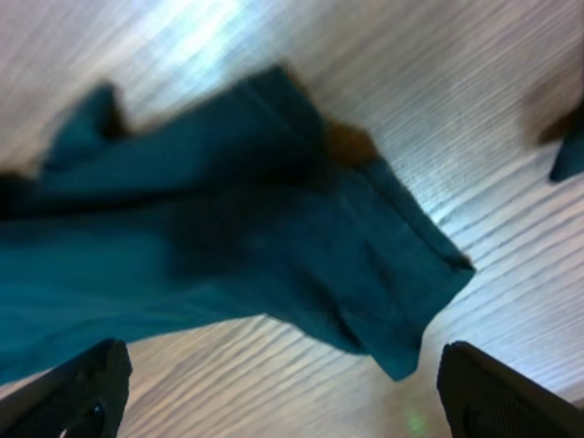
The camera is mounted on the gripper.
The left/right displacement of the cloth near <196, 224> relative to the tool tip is 1.8 inches to the left.
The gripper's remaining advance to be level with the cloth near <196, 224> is 4.4 inches.
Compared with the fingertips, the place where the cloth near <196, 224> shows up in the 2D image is higher.
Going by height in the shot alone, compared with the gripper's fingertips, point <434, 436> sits lower.
